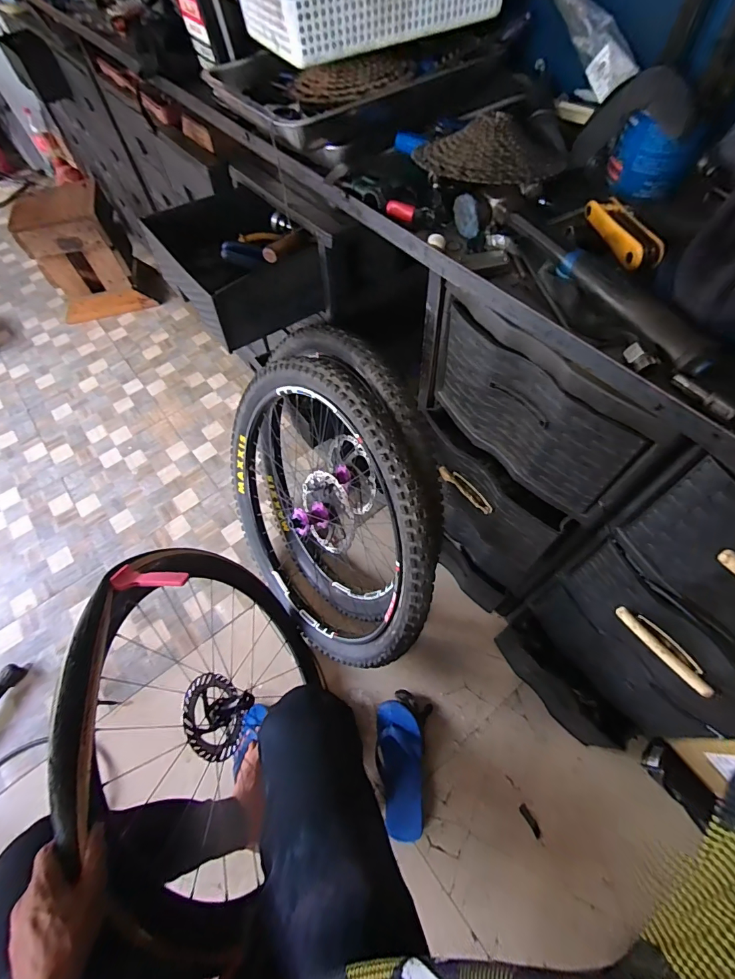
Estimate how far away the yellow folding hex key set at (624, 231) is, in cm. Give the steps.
Edge pixels: (586, 203), (656, 267)
Real span ≈ 11.4 cm
Apparent span = sqrt((656 - 586)^2 + (267 - 203)^2) = 95 px
Focal length ≈ 420 px
Depth = focal length * real span / apparent span = 420 * 11.4 / 95 = 50.4 cm
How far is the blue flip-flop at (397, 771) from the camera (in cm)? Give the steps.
Edge pixels: (399, 701), (399, 843)
Real span ≈ 32.6 cm
Apparent span = 843 - 701 = 142 px
Depth = focal length * real span / apparent span = 420 * 32.6 / 142 = 96.4 cm
